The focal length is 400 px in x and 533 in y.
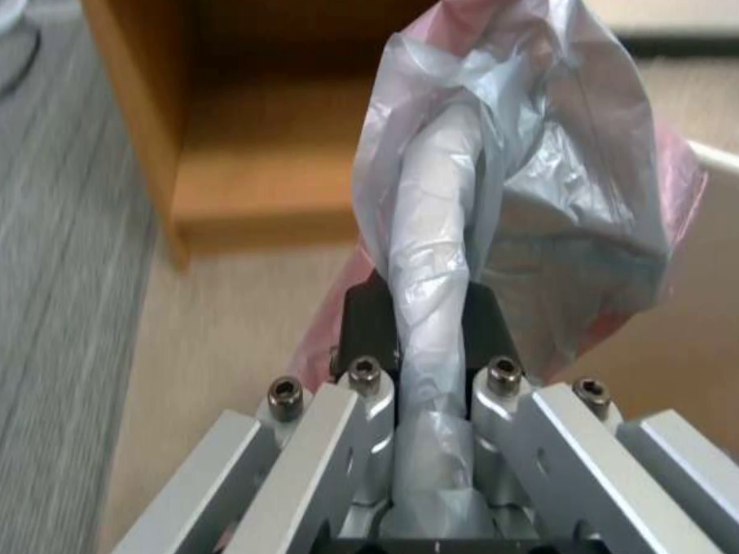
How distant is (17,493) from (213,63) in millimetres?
431

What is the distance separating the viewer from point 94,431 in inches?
15.07

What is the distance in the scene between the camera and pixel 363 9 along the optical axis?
2.009ft

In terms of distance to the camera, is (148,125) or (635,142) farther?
(148,125)

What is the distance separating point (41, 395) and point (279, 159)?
11.93 inches

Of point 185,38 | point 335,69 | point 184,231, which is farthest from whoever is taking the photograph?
point 335,69

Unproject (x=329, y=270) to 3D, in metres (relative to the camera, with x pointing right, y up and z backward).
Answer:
(-0.049, 0.006, -0.488)

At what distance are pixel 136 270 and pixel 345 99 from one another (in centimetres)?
30.9

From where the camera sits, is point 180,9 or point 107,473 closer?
point 107,473

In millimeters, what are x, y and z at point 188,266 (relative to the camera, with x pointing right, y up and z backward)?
(-215, 10, -473)

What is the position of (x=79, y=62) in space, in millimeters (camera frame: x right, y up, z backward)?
(-487, 270, -662)

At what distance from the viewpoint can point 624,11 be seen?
0.75 metres

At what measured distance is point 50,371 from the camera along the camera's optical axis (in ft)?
1.33

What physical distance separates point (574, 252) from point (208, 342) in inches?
15.26

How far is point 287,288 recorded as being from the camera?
1.540ft

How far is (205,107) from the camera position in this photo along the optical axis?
0.51m

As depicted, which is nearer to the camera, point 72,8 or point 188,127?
point 188,127

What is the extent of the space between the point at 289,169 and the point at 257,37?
23.3cm

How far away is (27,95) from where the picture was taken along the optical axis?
0.61 meters

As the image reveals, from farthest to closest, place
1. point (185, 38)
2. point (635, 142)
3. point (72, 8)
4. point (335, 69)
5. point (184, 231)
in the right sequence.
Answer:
point (72, 8)
point (335, 69)
point (185, 38)
point (184, 231)
point (635, 142)

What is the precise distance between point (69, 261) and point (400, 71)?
511mm

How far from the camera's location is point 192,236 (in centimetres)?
45.1

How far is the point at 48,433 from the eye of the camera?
379 mm
